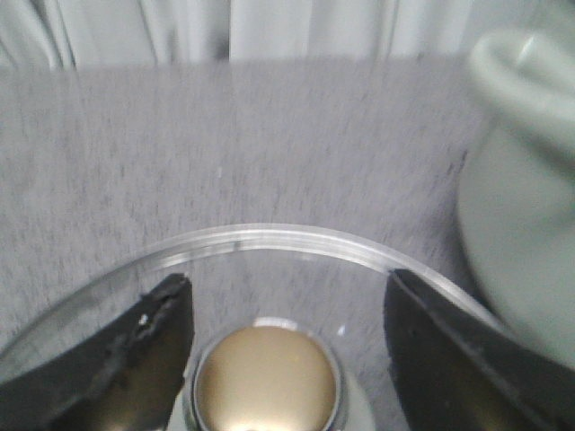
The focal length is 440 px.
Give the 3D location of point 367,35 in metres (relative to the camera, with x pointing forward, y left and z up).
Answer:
(0.492, -0.087, 0.179)

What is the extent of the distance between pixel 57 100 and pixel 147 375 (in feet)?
1.225

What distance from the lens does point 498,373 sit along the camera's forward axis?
66 millimetres

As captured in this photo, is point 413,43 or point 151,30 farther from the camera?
point 413,43

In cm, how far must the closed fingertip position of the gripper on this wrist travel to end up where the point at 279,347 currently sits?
1.6

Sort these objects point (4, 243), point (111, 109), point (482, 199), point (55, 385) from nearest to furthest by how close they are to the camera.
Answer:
point (55, 385) < point (482, 199) < point (4, 243) < point (111, 109)

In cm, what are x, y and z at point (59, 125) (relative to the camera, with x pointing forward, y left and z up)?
(35.7, 18.2, 5.8)

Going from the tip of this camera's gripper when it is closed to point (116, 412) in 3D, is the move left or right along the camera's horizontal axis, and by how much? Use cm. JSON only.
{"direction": "left", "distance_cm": 2.5}

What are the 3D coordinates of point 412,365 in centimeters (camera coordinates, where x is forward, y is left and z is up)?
(9.6, -2.7, -3.6)

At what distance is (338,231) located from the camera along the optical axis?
0.882ft

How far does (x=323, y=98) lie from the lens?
41.6cm

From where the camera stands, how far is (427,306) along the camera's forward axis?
91 mm

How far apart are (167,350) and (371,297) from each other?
0.154 metres

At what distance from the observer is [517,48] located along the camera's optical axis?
166mm

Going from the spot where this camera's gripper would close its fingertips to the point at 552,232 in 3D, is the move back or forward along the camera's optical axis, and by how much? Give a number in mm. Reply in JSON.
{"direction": "forward", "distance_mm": 39}

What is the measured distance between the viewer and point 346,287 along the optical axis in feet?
0.765

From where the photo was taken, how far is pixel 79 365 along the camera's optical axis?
0.227ft

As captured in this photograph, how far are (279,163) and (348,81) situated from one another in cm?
16.8

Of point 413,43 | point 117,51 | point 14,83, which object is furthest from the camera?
point 413,43

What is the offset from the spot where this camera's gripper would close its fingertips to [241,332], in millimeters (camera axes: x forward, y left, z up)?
(16, 14, -7)

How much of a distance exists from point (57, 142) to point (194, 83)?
143 millimetres

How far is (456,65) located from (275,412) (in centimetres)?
46.6

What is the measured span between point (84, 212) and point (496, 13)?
0.457 metres

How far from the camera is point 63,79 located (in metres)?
0.422

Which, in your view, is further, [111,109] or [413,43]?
[413,43]

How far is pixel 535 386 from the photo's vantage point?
61mm
